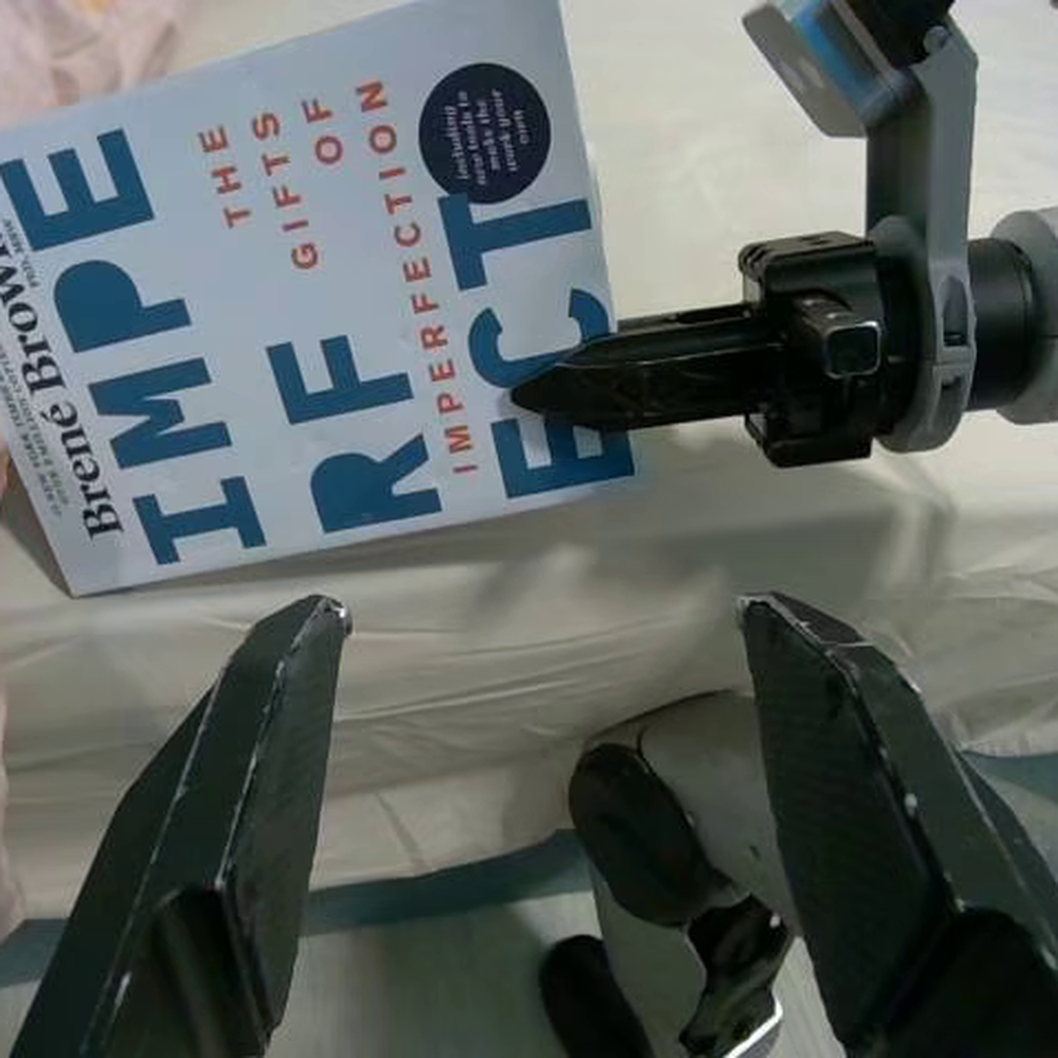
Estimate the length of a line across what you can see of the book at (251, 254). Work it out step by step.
Actual size ≈ 14.0 cm
Edges: (212, 66), (312, 549)
Apparent size = √((312 − 212)² + (549 − 66)²) = 493 px
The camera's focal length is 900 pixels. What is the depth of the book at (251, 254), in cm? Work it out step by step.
Depth = focal length × actual size ÷ apparent size = 900 × 14.0 ÷ 493 = 25.6 cm
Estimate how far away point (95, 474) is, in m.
0.280
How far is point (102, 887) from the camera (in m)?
0.069
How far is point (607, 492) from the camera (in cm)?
28.4
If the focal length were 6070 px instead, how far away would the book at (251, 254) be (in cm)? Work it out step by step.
Depth = focal length × actual size ÷ apparent size = 6070 × 14.0 ÷ 493 = 172.4 cm
